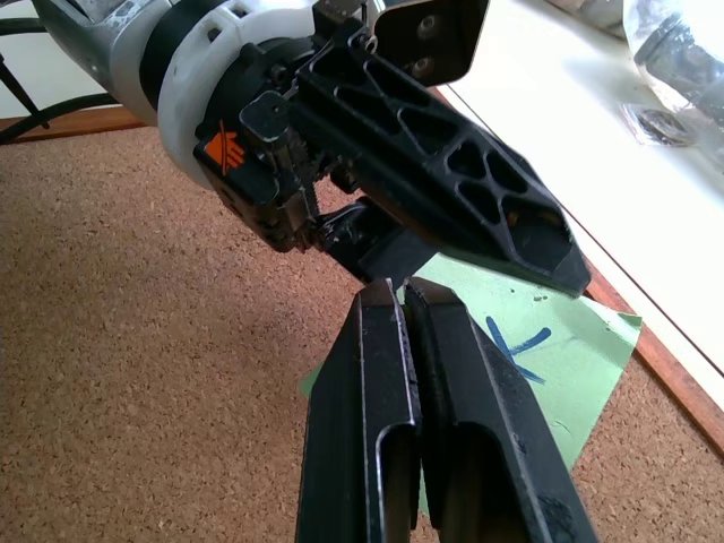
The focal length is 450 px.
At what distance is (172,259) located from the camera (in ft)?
0.682

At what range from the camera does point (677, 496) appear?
7.18 inches

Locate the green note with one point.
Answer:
(532,352)

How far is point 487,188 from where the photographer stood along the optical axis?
0.095 meters

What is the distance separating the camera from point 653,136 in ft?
1.208

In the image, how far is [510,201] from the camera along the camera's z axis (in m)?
0.097

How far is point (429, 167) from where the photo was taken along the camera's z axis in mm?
94

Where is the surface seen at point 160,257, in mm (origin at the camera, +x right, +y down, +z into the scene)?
(-92, -6, 208)

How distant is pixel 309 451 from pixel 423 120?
0.077 metres

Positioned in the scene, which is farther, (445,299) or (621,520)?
(621,520)

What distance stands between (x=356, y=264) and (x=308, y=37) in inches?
2.65

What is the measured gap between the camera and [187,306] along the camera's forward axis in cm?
19.5

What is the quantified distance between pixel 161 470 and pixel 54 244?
0.383ft

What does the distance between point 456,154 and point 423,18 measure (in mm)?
48

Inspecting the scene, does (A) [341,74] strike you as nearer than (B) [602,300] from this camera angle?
Yes

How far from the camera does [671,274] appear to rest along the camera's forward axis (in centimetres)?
27.5

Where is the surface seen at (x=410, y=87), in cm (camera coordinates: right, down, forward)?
(1.3, -4.3, 10.5)

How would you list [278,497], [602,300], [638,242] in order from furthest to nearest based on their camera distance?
[638,242] > [602,300] > [278,497]
